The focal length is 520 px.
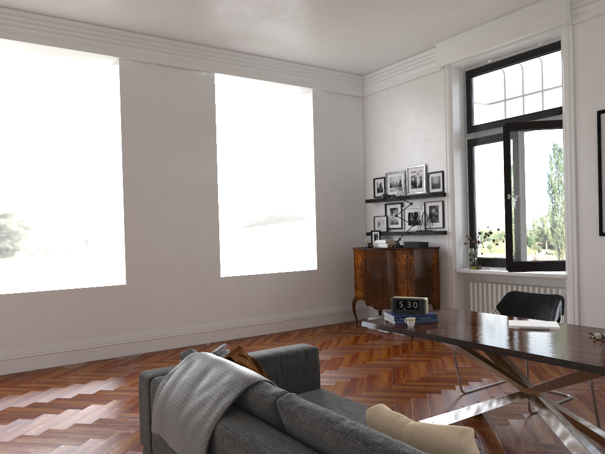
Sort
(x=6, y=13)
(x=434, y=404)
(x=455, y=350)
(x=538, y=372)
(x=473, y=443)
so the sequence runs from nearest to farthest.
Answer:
(x=473, y=443) → (x=455, y=350) → (x=434, y=404) → (x=538, y=372) → (x=6, y=13)

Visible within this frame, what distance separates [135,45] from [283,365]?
4785 millimetres

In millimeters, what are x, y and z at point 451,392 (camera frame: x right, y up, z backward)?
(1322, -1373, -4660)

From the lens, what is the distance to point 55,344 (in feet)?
19.7

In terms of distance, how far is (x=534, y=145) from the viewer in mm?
6109

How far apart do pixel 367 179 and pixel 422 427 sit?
23.1 feet

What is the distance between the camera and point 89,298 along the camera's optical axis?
6218 millimetres

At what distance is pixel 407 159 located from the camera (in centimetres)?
783

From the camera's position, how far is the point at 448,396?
14.9 ft

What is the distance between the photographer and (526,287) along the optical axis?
6.43 metres

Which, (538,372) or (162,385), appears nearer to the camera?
(162,385)

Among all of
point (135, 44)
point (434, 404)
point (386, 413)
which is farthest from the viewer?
point (135, 44)

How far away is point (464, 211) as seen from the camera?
23.9 ft

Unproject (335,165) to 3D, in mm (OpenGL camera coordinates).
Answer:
(520, 1161, -8309)

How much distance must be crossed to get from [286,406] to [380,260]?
5.35 metres

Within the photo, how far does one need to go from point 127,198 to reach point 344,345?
3.28 m

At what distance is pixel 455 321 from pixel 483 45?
13.5 feet

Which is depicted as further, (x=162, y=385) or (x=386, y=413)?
(x=162, y=385)

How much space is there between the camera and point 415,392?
15.4ft

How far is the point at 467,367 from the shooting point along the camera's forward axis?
549 centimetres

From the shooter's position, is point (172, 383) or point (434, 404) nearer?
point (172, 383)

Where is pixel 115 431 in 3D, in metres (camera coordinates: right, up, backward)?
(-1.41, -1.46, -3.96)

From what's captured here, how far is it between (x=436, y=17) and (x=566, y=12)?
141 centimetres
